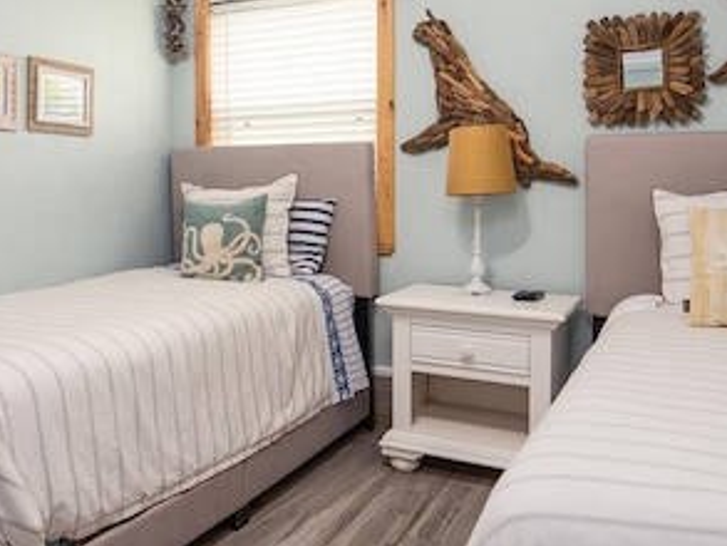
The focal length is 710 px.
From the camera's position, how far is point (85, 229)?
3153 mm

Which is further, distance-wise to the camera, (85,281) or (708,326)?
(85,281)

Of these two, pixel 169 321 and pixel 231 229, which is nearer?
pixel 169 321

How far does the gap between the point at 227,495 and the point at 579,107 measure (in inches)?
77.9

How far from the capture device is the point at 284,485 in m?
2.67

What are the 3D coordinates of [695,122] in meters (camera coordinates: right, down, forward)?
(1.24, -0.58, 2.73)

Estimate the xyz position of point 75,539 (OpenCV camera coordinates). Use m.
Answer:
(-0.70, 0.63, 1.72)

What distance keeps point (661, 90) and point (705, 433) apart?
1.87 meters

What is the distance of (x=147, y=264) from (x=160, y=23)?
1257 mm

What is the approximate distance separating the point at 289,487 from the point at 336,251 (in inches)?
40.9

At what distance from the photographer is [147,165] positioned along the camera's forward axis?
11.5 ft

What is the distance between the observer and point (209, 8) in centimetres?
350

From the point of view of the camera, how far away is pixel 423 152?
3.17m

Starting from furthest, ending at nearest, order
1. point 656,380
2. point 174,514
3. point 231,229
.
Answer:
point 231,229, point 174,514, point 656,380

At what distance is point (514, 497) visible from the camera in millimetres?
1048

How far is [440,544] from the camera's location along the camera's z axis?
229 centimetres

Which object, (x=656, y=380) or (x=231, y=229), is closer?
(x=656, y=380)

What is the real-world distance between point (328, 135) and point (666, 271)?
1618 millimetres

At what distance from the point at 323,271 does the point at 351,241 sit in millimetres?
193

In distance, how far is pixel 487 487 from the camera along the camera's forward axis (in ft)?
8.92

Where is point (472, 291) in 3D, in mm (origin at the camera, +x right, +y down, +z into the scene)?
(428, 63, 2906)

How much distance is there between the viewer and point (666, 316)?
225 cm

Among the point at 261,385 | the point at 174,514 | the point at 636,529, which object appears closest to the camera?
the point at 636,529
